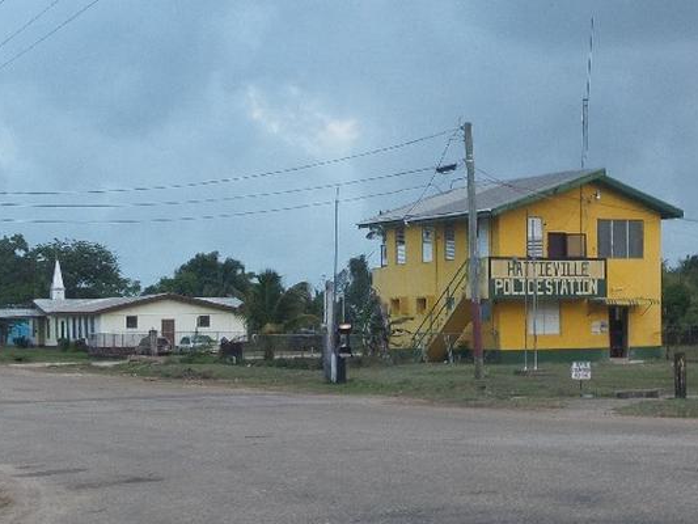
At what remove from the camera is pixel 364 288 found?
74.0 m

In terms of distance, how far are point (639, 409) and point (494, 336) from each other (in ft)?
75.7

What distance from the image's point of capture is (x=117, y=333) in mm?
75273

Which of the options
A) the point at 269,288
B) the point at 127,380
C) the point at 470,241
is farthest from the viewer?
the point at 269,288

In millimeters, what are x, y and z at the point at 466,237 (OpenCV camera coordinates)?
(4856, -998, 48656)

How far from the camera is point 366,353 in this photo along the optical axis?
48651 mm

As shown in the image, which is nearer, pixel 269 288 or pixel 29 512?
pixel 29 512

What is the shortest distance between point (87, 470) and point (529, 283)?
106ft

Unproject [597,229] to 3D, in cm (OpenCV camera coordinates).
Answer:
(1048, -135, 4967)

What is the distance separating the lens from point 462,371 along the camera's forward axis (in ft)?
129

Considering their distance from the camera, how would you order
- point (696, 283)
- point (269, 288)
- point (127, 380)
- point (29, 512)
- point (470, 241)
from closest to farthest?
point (29, 512) → point (470, 241) → point (127, 380) → point (269, 288) → point (696, 283)

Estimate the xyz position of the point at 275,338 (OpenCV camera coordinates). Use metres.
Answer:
(-3.59, 3.75, 57.96)

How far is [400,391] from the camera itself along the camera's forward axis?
33.0 metres

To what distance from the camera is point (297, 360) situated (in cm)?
4882

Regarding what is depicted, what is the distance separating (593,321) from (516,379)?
16.3m

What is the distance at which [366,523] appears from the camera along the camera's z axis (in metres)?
11.3

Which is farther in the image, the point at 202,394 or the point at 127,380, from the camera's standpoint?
the point at 127,380

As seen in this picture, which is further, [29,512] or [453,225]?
[453,225]

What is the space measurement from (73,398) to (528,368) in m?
16.1

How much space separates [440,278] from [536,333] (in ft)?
16.6

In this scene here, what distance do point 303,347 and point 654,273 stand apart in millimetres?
18898

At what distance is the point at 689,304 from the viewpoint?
6425 cm

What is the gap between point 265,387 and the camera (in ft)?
123
